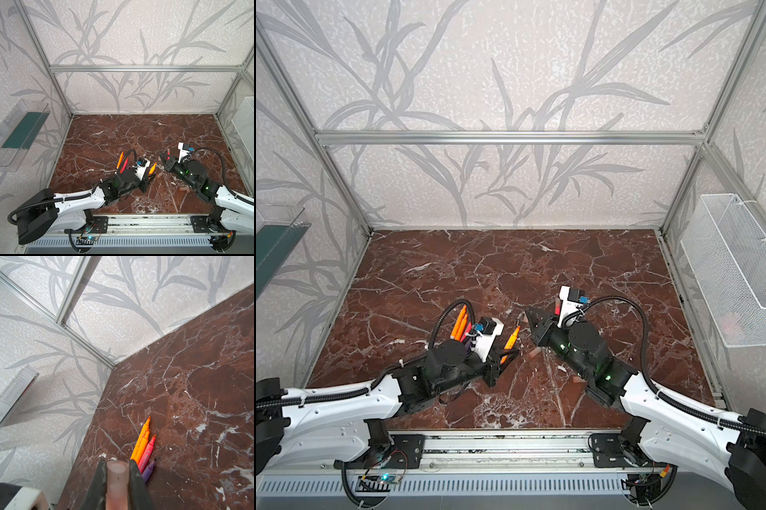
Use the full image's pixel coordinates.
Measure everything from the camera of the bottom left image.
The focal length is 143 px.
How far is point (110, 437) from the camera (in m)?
0.523
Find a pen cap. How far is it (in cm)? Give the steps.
Location: (117, 485)
Edges: (107, 485), (127, 485)
Size in the image = 127 - 107 = 20 px
True size ~ 1.0 cm
Distance = focal length * true size / size in the image = 143 * 1.0 / 20 = 7.2 cm
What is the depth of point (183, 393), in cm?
36.8
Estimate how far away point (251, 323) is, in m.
0.319
